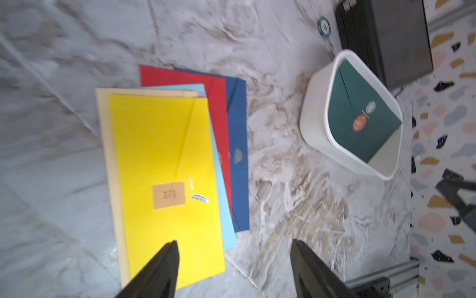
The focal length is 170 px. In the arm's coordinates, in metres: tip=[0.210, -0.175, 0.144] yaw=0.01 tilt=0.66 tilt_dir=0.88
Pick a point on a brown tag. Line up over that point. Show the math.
Brown tag: pixel (167, 194)
Where the gripper would land: (188, 198)
Gap right in the image ≈ -0.025 m
Gap up in the image ≈ 0.007 m
Image right, in the arm's axes = (cos(yaw), sin(yaw)) = (cos(0.01), sin(0.01)) = (1.000, 0.010)
Image up, in the arm's axes = (-sin(yaw), cos(yaw)) = (-0.010, 1.000)
Move = gap right × image right + gap up × image up = -0.025 × (1.000, 0.010) + 0.007 × (-0.010, 1.000) = (-0.025, 0.007) m
New position = tip + move = (0.210, -0.175) + (-0.025, 0.007) = (0.185, -0.168) m
Length of the move = √((-0.025)² + 0.007²) = 0.026 m
Lined up before moving (within 0.02 m)? 0.026 ≥ 0.02, so no
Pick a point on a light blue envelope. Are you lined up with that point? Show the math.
Light blue envelope: pixel (228, 238)
Where the gripper would land: (188, 198)
Gap right in the image ≈ 0.057 m
Gap up in the image ≈ -0.061 m
Image right, in the arm's axes = (cos(yaw), sin(yaw)) = (cos(0.01), sin(0.01)) = (1.000, 0.010)
Image up, in the arm's axes = (-sin(yaw), cos(yaw)) = (-0.010, 1.000)
Move = gap right × image right + gap up × image up = 0.057 × (1.000, 0.010) + (-0.061) × (-0.010, 1.000) = (0.058, -0.060) m
New position = tip + move = (0.210, -0.175) + (0.058, -0.060) = (0.268, -0.235) m
Length of the move = √(0.058² + (-0.060)²) = 0.083 m
Lined up (within 0.02 m)? 0.083 ≥ 0.02, so no
